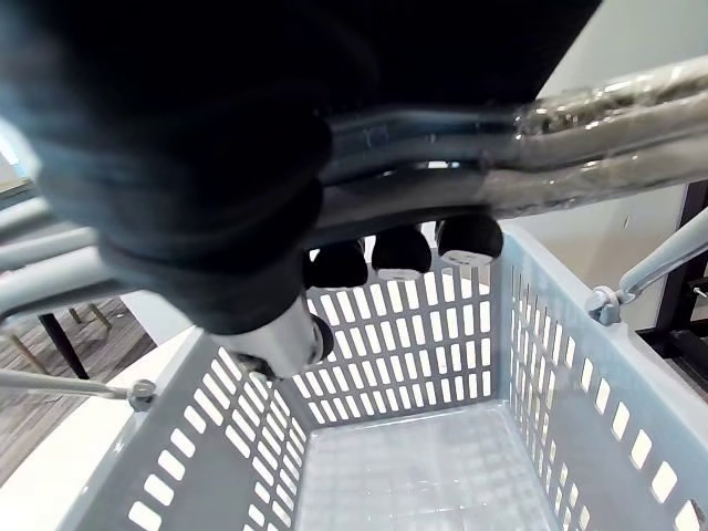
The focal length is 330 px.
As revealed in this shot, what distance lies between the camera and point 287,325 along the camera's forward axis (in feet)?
0.264

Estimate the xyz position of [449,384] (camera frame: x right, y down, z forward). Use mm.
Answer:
(107, 108, 341)

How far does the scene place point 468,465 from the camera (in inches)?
11.82

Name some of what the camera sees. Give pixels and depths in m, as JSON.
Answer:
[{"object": "handle bars", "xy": [575, 123], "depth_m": 0.078}]

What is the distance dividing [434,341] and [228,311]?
0.276 m

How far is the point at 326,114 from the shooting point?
6.5 centimetres

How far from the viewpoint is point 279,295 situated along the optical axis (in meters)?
0.072

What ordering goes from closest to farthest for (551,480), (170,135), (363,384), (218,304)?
1. (170,135)
2. (218,304)
3. (551,480)
4. (363,384)

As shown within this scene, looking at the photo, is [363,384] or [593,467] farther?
[363,384]

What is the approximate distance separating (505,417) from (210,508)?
0.266 metres

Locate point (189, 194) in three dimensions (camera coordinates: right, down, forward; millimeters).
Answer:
(-24, -13, 51)

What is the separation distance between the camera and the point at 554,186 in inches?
3.36

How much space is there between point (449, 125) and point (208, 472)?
23.7 centimetres

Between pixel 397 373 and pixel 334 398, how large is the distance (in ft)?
0.244

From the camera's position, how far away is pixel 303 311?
85 mm

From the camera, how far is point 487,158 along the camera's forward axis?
0.079 metres

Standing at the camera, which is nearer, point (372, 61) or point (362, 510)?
point (372, 61)

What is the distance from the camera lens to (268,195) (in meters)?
0.057
